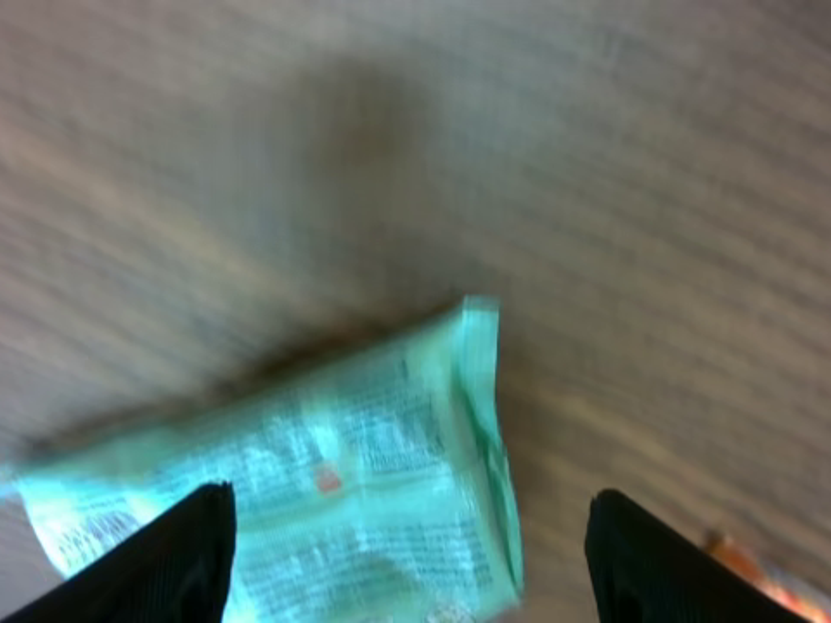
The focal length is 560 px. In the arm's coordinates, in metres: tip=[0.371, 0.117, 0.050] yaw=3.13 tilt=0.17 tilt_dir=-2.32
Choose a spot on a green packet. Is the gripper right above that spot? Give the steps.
Green packet: pixel (360, 459)
Spot straight below the gripper: (395, 405)
Gap right in the image ~ -0.008 m
Gap up in the image ~ -0.013 m
Image right, in the arm's axes = (cos(yaw), sin(yaw)) = (cos(3.13), sin(3.13)) = (-1.000, 0.012)
Image up, in the arm's axes = (-sin(yaw), cos(yaw)) = (-0.012, -1.000)
Move = gap right * image right + gap up * image up = -0.008 * (-1.000, 0.012) + (-0.013) * (-0.012, -1.000) = (0.008, 0.013) m
Target = tip + move = (0.371, 0.117) + (0.008, 0.013) = (0.379, 0.130) m
Length of the move = sqrt(0.008**2 + 0.013**2) = 0.015 m
Lined up (within 0.02 m)? 0.015 < 0.02, so yes
